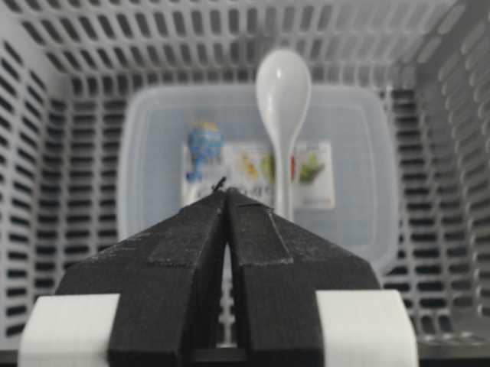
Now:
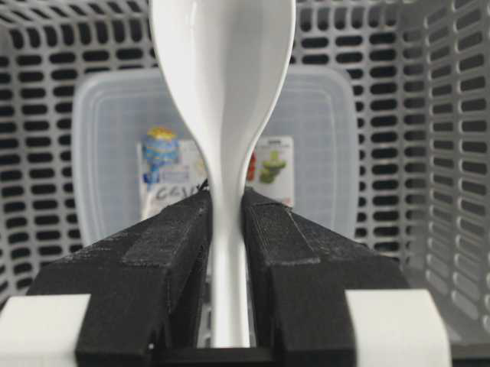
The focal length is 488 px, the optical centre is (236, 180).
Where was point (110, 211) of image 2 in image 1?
[150, 210]
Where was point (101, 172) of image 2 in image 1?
[145, 173]
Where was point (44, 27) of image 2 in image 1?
[101, 80]
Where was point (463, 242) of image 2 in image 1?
out of view
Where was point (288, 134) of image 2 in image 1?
[325, 141]
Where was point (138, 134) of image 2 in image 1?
[184, 140]
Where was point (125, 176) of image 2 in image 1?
[169, 177]
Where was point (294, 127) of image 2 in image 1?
[331, 136]
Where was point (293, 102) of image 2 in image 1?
[329, 115]
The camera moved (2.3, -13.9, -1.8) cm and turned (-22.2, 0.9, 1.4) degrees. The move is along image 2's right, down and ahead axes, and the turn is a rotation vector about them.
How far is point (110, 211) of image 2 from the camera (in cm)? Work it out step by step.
In image 1: (150, 210)
Lens distortion: small
Corrected for the turn = (150, 210) rotated by (22.2, -0.9, -1.4) degrees = (136, 17)
Shift in y = 17 − 211 = -194 px
Pixels from centre = 17 − 180 = -163 px
Depth = (focal length × move down − pixels from centre × move ahead) / shift = (488 × (-13.9) − (-163) × (-1.8)) / (-194) = (-6783.2 − 293.4) / (-194) = -7076.6 / (-194) = 36.5 cm
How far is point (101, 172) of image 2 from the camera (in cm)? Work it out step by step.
In image 1: (145, 173)
Lens distortion: small
Corrected for the turn = (145, 173) rotated by (22.2, -0.9, -1.4) degrees = (126, -25)
Shift in y = -25 − 172 = -197 px
Pixels from centre = -25 − 180 = -205 px
Depth = (focal length × move down − pixels from centre × move ahead) / shift = (488 × (-13.9) − (-205) × (-1.8)) / (-197) = (-6783.2 − 369) / (-197) = -7152.2 / (-197) = 36.3 cm
